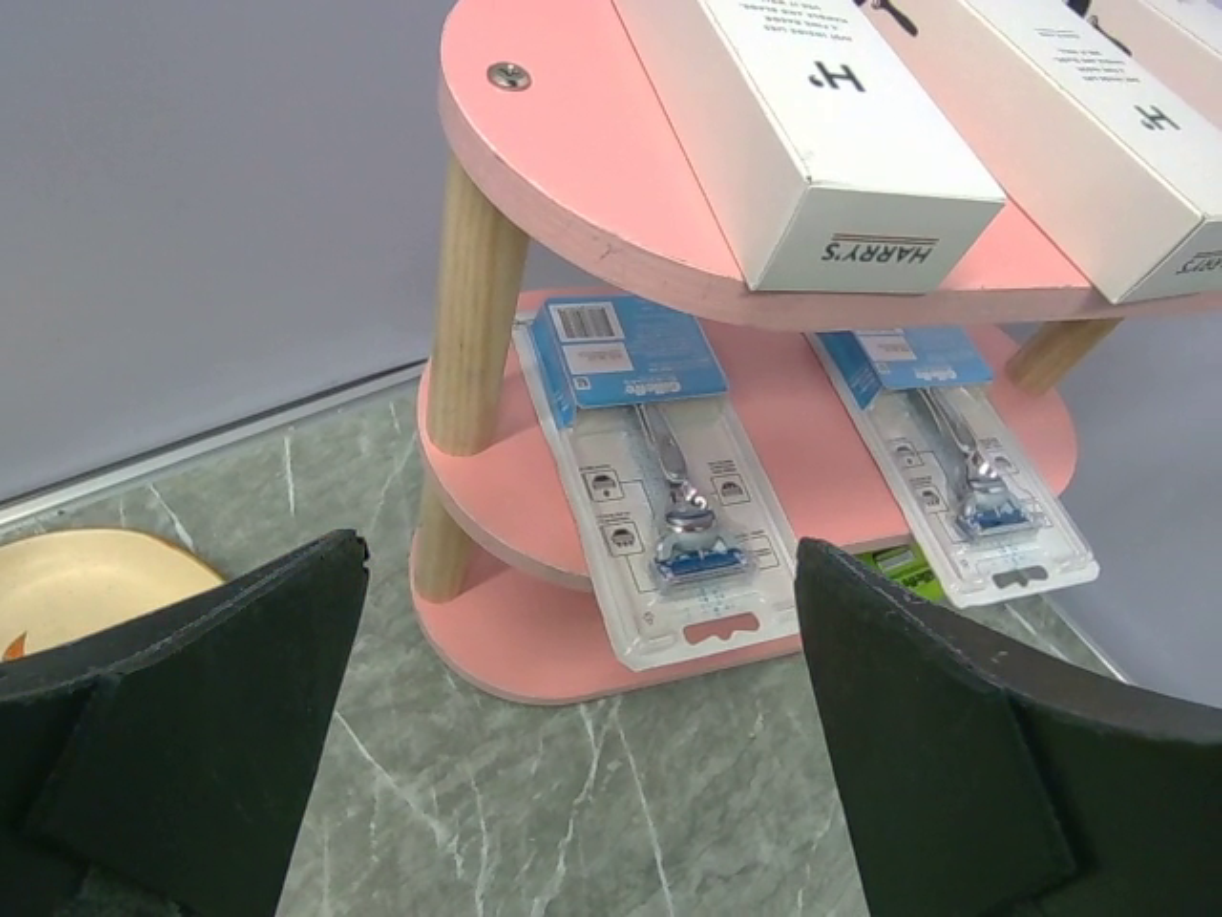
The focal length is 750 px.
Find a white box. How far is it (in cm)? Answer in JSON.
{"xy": [842, 186], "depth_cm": 16.2}
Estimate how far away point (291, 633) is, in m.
0.12
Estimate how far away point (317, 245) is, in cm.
47.1
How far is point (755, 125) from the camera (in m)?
0.18
